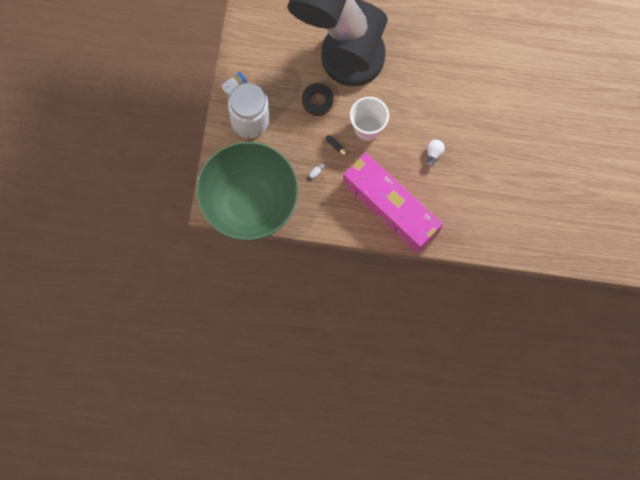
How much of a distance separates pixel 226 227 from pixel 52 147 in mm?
881

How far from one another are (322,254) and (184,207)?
35.1cm

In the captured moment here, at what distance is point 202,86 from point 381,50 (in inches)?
31.23

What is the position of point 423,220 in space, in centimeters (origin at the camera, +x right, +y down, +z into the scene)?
(19.7, -3.7, 273.6)

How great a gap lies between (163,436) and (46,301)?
426mm

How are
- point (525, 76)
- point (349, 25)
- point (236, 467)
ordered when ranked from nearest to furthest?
1. point (349, 25)
2. point (525, 76)
3. point (236, 467)

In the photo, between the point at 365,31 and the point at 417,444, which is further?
the point at 417,444

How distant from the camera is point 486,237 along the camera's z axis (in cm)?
279.4

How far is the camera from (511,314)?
3.398m

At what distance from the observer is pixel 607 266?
2.783 m

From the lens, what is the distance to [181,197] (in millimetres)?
3457

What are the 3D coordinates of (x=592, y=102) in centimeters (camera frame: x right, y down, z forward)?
(54.4, -27.4, 286.5)

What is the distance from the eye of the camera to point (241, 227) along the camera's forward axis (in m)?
2.781

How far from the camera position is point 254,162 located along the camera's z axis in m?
2.795

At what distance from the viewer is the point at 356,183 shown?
2752 millimetres

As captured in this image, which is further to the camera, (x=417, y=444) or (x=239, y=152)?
(x=417, y=444)

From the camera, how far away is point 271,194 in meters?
2.802
